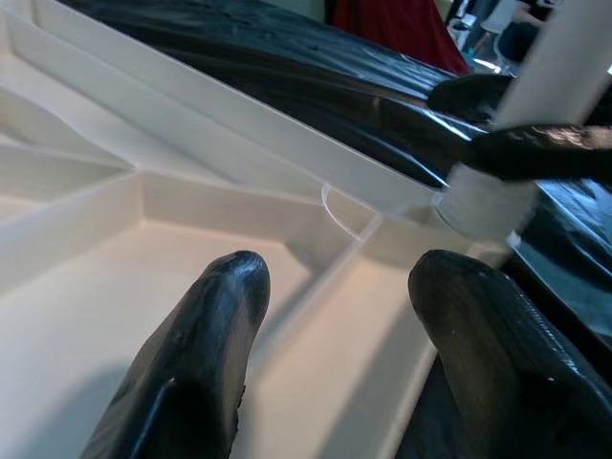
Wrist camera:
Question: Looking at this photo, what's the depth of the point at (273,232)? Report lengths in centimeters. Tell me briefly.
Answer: The depth at the point at (273,232) is 17.8 centimetres.

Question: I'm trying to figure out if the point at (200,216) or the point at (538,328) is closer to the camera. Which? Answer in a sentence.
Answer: In the comparison between the point at (200,216) and the point at (538,328), the closer to the camera is the point at (538,328).

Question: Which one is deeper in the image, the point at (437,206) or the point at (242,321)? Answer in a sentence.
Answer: Of the point at (242,321) and the point at (437,206), the one with the larger depth is the point at (437,206).

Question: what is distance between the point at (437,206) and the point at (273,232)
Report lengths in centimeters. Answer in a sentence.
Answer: A straight line from the point at (437,206) to the point at (273,232) would be 8.3 centimetres long.

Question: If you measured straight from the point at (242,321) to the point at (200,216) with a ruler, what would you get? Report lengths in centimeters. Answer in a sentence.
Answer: The distance of the point at (242,321) from the point at (200,216) is about 10.7 centimetres.

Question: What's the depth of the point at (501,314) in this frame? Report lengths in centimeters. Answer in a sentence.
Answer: Relative to the camera, the point at (501,314) sits at a depth of 6.8 centimetres.

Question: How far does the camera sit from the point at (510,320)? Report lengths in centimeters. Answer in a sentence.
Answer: The point at (510,320) lies at roughly 6.6 centimetres from the camera.

